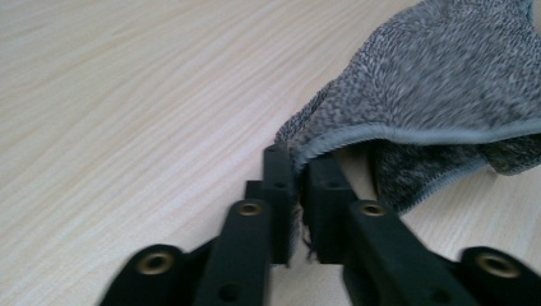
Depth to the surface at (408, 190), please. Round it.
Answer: About 6 inches
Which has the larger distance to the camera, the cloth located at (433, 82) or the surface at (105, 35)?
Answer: The surface at (105, 35)
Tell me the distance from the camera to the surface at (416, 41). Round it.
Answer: About 5 inches
